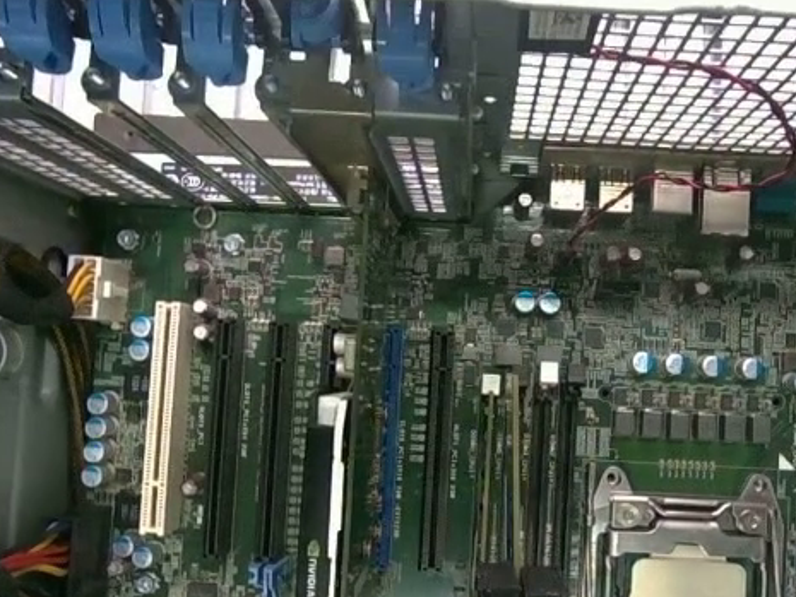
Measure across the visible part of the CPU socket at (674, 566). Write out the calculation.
Physical size ≈ 7.5 cm
Opposite edges: (584, 565), (783, 568)
Size in pixels = √((783 − 584)² + (568 − 565)²) = 199 px
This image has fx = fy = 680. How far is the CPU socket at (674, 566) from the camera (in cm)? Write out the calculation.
Depth = focal length × physical size / size in pixels = 680 × 7.5 / 199 = 25.6 cm
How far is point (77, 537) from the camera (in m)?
0.237
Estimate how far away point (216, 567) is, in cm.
25.8
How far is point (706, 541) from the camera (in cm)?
25.2
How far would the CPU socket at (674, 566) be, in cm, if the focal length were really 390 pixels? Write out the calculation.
Depth = focal length × physical size / size in pixels = 390 × 7.5 / 199 = 14.7 cm
